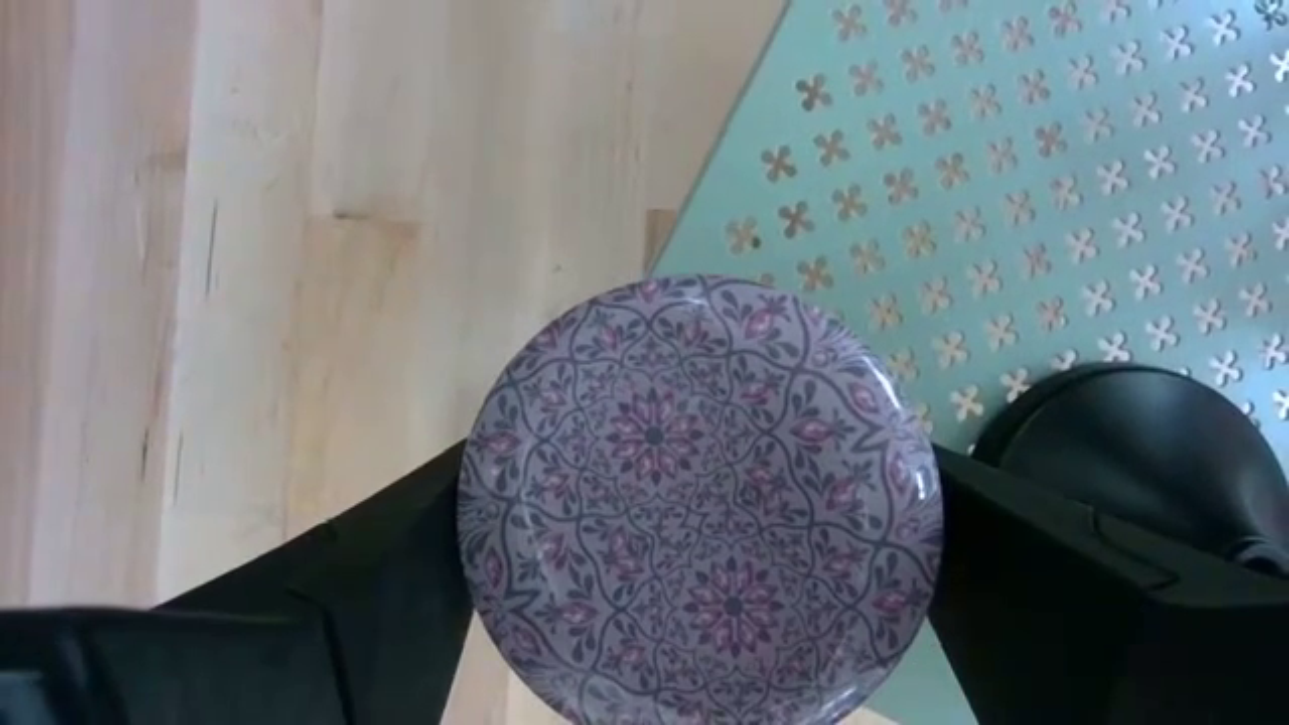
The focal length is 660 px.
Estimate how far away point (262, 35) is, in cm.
25.1
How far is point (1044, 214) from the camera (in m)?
0.133
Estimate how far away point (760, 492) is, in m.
0.083
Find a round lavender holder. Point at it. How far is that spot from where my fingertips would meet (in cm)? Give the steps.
Where the fingertips would meet: pixel (707, 475), depth ≈ 10.9 cm
Round lavender holder: pixel (699, 512), depth ≈ 8.4 cm
Forward = object depth - fingertip depth = 8.4 - 10.9 = -2.5 cm
Right of the fingertips ≈ -0.3 cm
Down from the fingertips ≈ 0.1 cm
Distance = √(forward² + right² + down²) = √((-2.5)² + (-0.3)² + 0.1²) = 2.5 cm
